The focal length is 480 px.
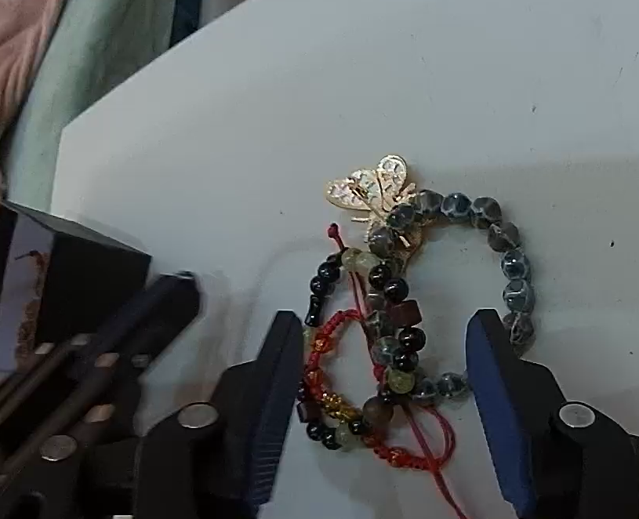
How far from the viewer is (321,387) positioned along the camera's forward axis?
175mm

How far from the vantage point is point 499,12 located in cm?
15.4

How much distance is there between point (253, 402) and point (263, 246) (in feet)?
0.394

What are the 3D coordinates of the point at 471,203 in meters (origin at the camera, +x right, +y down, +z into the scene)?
(0.048, -0.018, 0.148)

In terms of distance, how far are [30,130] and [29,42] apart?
0.441 feet

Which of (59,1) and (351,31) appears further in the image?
(59,1)

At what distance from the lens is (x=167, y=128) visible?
0.261 m

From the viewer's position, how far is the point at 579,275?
0.129 metres

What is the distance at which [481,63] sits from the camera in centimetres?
15.7

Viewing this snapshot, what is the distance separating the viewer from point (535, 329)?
13.6 centimetres

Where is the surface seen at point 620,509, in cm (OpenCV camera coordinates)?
(4.1, 3.7, 5.2)

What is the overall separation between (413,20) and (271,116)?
0.077 m

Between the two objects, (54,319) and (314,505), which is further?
(54,319)

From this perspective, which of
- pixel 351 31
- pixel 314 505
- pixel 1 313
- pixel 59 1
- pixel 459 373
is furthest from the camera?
pixel 59 1

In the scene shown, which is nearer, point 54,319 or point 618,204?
point 618,204

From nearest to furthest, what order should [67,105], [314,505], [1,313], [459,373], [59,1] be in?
[459,373] < [314,505] < [1,313] < [67,105] < [59,1]

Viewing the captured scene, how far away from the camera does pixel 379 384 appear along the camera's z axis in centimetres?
16.2

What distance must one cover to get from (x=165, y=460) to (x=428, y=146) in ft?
0.443

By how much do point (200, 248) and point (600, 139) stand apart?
0.177 metres

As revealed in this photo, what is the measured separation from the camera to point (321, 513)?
169 mm

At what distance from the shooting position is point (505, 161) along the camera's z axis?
14.8 centimetres

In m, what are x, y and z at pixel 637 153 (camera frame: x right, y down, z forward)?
(0.096, -0.031, 0.122)

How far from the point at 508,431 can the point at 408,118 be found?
12.6 cm
